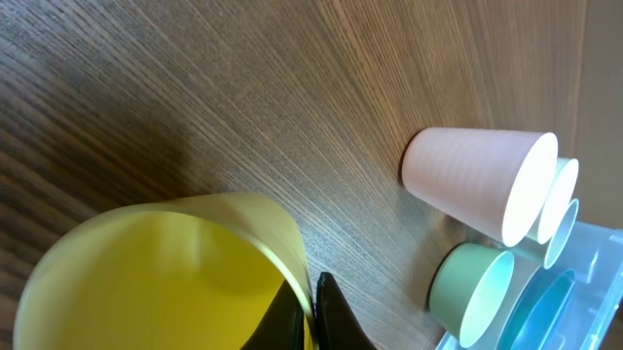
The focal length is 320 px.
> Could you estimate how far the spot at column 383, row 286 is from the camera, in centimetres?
28.6 centimetres.
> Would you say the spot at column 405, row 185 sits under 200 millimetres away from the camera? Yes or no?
No.
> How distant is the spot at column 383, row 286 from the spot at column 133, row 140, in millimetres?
238 millimetres.
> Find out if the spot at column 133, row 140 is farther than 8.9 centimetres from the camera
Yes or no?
Yes.
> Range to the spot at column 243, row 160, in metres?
0.161 metres.
